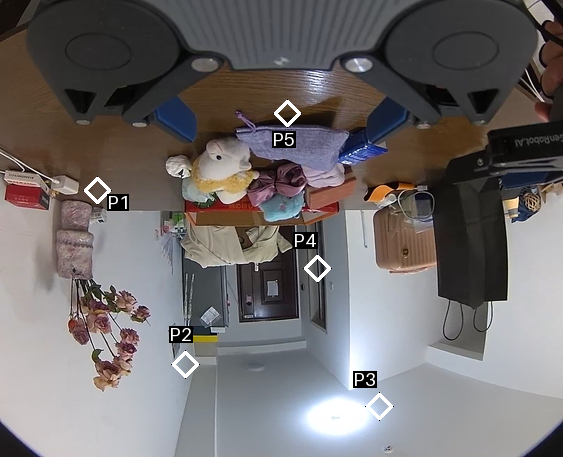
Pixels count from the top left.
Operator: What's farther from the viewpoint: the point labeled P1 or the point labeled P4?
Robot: the point labeled P4
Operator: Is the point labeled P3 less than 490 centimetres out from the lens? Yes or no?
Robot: yes
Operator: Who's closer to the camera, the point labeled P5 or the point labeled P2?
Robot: the point labeled P5
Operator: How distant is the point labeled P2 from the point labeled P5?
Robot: 324 centimetres
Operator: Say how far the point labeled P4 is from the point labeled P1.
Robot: 410 centimetres
